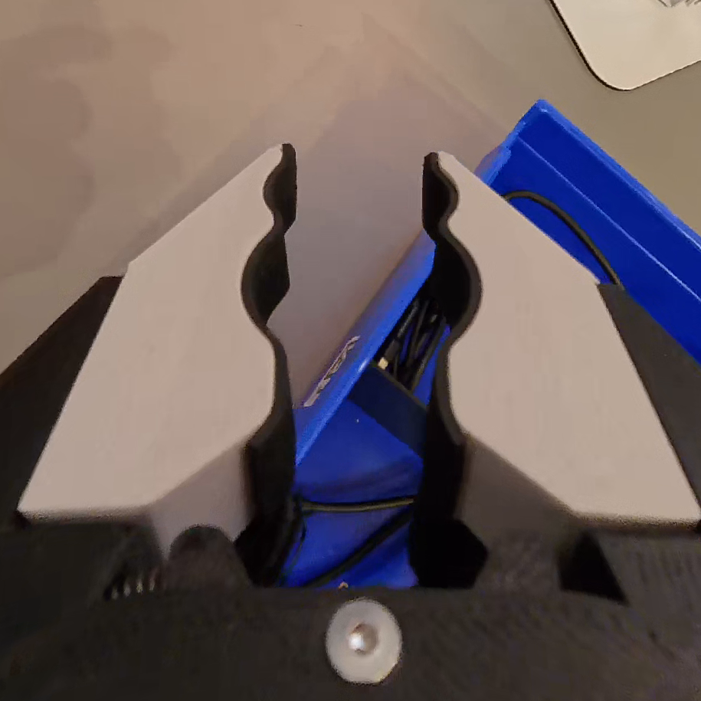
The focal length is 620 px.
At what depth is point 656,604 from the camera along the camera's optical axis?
0.203ft

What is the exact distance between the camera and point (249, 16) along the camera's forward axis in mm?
329

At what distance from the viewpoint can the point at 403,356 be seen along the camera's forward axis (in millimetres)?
305

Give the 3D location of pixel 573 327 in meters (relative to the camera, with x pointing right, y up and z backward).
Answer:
(0.031, 0.005, -0.086)

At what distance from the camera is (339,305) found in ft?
1.105

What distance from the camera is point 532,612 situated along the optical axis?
5.7 cm

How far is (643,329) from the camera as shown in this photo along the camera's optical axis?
8.6 centimetres

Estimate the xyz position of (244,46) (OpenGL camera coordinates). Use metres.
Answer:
(-0.062, 0.179, -0.328)

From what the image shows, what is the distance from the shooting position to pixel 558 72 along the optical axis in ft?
1.315

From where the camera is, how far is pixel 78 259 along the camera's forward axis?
294 millimetres

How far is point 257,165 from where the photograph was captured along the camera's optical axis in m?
0.118
